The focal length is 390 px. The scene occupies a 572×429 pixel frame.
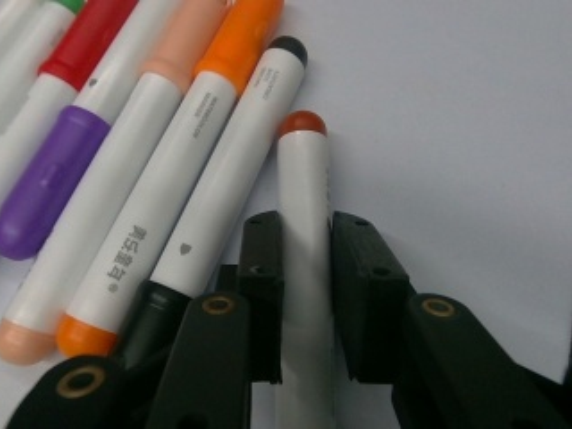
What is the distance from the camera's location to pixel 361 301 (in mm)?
73

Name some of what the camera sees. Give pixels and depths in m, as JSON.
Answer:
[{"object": "black-capped marker", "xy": [233, 188], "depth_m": 0.113}, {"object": "brown-orange cap", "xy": [302, 124], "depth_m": 0.097}]

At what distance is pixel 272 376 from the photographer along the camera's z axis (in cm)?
7.6

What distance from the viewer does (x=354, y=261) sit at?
77 millimetres

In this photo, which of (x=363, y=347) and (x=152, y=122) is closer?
(x=363, y=347)

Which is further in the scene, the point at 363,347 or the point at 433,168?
the point at 433,168

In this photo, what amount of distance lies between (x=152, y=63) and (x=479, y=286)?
0.122 metres

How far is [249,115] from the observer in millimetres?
120

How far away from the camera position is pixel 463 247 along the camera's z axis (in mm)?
120

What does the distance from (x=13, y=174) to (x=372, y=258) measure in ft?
0.352

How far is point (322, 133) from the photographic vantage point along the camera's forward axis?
0.325ft

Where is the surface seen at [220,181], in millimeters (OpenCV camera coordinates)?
(-19, -10, 113)

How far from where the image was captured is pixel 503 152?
0.426 feet

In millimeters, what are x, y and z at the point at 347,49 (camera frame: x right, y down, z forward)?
(22, -60, 143)

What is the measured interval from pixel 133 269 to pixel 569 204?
0.132 m

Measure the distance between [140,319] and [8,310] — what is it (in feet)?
0.124

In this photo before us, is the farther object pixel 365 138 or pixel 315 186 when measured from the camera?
pixel 365 138

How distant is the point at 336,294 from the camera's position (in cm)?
8.7
